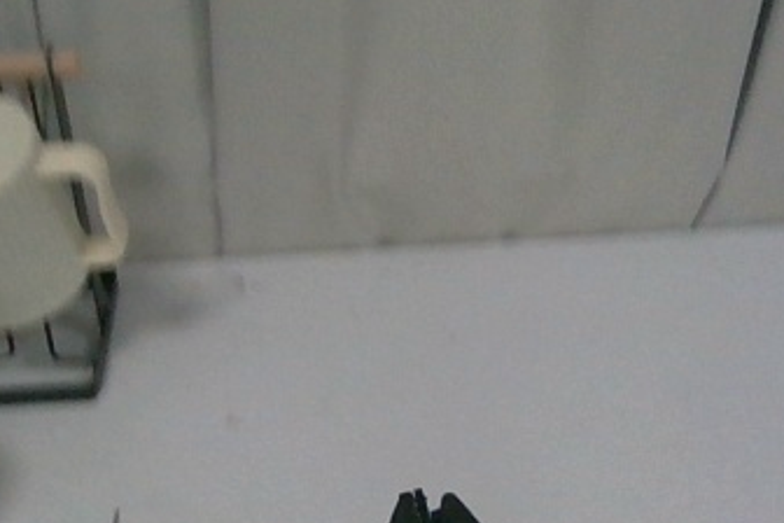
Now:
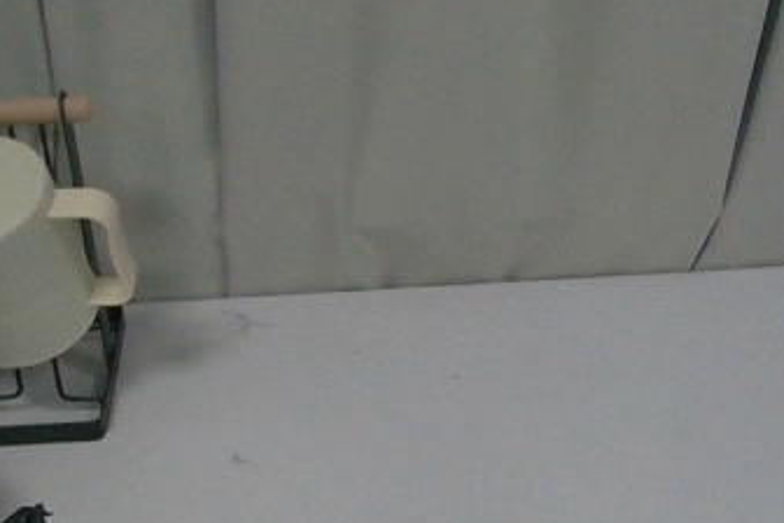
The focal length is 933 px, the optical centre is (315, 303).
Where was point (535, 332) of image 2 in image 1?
[533, 292]
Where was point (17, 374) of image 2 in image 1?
[8, 336]
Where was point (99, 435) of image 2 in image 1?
[92, 396]
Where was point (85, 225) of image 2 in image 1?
[75, 185]
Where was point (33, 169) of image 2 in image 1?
[21, 126]
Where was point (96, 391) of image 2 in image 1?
[89, 352]
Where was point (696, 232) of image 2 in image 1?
[697, 190]
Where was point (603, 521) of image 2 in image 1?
[600, 481]
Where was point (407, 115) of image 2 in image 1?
[403, 70]
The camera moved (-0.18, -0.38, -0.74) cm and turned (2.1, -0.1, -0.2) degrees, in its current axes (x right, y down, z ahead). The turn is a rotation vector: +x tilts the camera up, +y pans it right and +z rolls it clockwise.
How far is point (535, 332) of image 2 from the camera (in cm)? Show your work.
In image 1: (533, 292)
Lens distortion: small
Corrected for the turn = (533, 292) rotated by (-2.1, 0.1, 0.2) degrees = (535, 327)
Shift in y = 327 - 332 = -5 px, too small to triangulate
Estimated depth ≈ 60.8 cm
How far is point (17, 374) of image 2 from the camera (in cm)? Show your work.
In image 1: (8, 336)
Lens distortion: small
Corrected for the turn = (8, 336) rotated by (-2.1, 0.1, 0.2) degrees = (9, 369)
Shift in x = 9 - 17 = -8 px, too small to triangulate
Estimated depth ≈ 54.3 cm
